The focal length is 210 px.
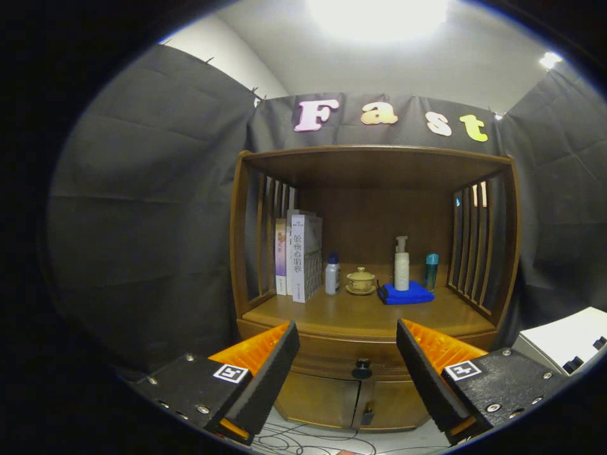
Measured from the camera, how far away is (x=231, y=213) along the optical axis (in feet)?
1.277

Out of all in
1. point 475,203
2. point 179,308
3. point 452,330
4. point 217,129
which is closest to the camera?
point 452,330

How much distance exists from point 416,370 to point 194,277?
1012mm

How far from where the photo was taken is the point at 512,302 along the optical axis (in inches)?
23.87

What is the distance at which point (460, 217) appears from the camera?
1.629ft

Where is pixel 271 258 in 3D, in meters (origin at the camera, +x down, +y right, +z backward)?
(0.091, -0.086, -0.540)

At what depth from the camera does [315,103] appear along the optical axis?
1.253 meters

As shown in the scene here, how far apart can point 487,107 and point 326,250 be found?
6.234ft

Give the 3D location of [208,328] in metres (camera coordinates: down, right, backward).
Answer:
(0.570, -0.516, -0.857)

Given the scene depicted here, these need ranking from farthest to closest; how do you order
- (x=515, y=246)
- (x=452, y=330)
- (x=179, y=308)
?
(x=179, y=308) > (x=452, y=330) > (x=515, y=246)

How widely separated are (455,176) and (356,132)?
929mm

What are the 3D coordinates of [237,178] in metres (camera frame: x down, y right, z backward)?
(-0.111, -0.136, -0.392)

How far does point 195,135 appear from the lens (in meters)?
0.909

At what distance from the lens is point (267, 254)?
526 millimetres

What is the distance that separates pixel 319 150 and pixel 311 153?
0.054 ft

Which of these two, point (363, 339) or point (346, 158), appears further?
point (346, 158)

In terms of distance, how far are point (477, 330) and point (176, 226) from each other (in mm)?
1131

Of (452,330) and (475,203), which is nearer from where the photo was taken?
(452,330)

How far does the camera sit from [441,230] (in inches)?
21.91

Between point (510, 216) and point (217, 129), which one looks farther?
point (217, 129)

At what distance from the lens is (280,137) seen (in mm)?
1220

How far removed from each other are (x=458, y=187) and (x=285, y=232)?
0.508 meters

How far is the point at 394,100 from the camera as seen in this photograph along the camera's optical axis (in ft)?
3.626
